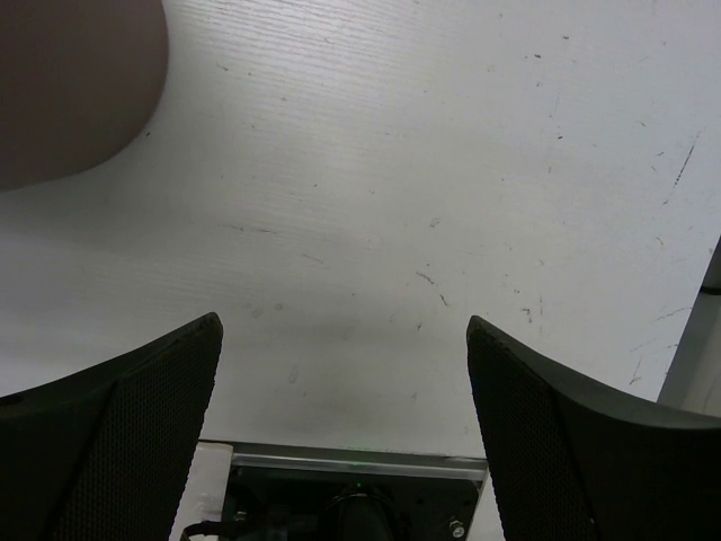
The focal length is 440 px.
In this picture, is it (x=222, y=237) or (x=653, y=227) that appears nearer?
(x=222, y=237)

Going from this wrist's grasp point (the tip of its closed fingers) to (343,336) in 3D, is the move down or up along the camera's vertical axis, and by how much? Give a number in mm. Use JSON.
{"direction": "down", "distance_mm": 25}

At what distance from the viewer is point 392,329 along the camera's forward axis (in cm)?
31.5

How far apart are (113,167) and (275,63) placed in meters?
0.114

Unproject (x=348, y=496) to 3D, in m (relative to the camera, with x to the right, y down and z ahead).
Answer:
(-0.009, 0.164, 0.327)

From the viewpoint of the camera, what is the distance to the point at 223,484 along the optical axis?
0.319 metres

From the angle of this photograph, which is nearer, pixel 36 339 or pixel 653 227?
pixel 36 339

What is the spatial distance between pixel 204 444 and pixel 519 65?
335 mm

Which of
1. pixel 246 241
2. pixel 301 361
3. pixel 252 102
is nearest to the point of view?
pixel 252 102

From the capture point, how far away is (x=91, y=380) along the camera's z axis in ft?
0.294

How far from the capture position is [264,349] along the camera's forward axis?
303 millimetres

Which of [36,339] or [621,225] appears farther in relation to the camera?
[621,225]

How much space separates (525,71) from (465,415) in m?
0.250

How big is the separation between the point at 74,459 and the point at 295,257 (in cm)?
22.0

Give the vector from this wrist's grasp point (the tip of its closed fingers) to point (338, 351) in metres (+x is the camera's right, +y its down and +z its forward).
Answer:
(-0.009, 0.036, 0.163)

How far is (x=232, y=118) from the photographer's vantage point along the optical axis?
262 mm

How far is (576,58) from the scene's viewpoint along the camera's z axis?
286mm

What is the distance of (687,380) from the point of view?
0.422m

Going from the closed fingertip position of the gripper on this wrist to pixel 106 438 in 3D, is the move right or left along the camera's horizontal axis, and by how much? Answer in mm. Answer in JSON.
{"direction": "left", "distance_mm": 42}

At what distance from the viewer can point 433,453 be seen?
0.349 metres

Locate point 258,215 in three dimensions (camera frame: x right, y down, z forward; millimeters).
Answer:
(-65, -39, 279)

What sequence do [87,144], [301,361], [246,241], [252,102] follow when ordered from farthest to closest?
[301,361] > [246,241] > [252,102] > [87,144]

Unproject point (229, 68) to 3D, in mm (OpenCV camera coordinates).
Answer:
(-76, -121, 254)

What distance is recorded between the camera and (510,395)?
0.337 feet

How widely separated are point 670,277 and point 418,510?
0.273 m

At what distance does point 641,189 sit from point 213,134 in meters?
0.299

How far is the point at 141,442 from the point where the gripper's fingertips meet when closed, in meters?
0.071
